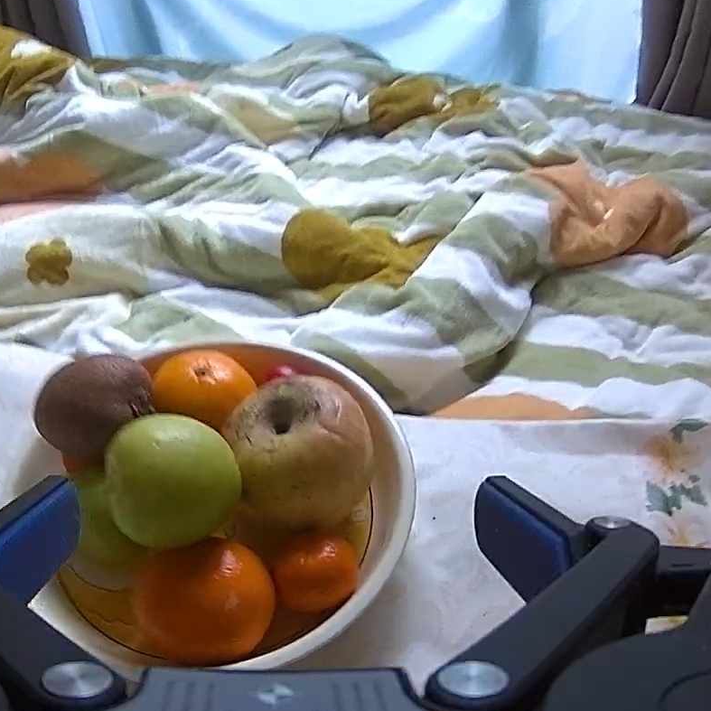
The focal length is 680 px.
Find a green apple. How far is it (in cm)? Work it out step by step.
Position in the image: (174, 485)
Opposite edges: (158, 413), (186, 544)
Apparent size = sqrt((186 - 158)^2 + (544 - 413)^2) = 134 px
True size: about 5.2 cm
Depth = focal length * true size / apparent size = 680 * 5.2 / 134 = 26.4 cm
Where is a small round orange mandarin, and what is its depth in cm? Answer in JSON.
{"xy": [315, 570], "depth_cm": 26.2}
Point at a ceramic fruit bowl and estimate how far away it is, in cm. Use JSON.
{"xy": [89, 612], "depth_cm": 28.5}
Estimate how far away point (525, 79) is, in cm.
133.8
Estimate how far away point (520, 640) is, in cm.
6.3
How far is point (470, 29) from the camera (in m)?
1.310
